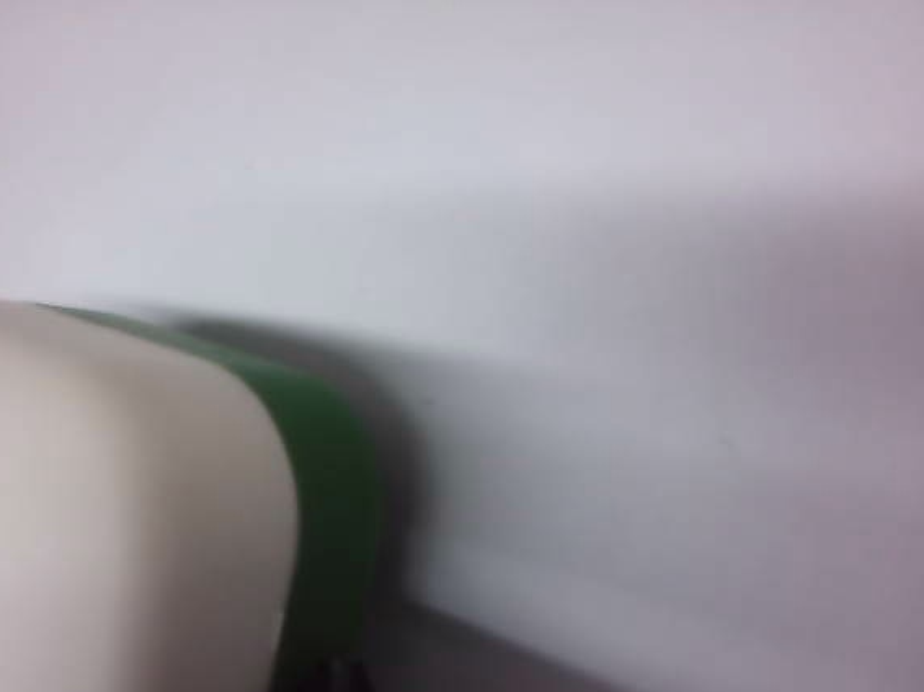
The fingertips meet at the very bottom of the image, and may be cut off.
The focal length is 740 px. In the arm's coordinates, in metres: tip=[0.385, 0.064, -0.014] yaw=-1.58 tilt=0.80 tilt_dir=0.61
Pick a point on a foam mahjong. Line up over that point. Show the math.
Foam mahjong: at (77, 541)
Where the gripper would land: (341, 678)
Gap right in the image ≈ -0.010 m
Gap up in the image ≈ 0.020 m
Image right, in the arm's axes = (cos(yaw), sin(yaw)) = (cos(-1.58), sin(-1.58)) = (-0.009, -1.000)
Image up, in the arm's axes = (-sin(yaw), cos(yaw)) = (1.000, -0.009)
Move = gap right × image right + gap up × image up = -0.010 × (-0.009, -1.000) + 0.020 × (1.000, -0.009) = (0.020, 0.010) m
New position = tip + move = (0.385, 0.064) + (0.020, 0.010) = (0.405, 0.074) m
Length of the move = √(0.020² + 0.010²) = 0.022 m
Already lined up (within 0.02 m)? 0.022 ≥ 0.02, so no
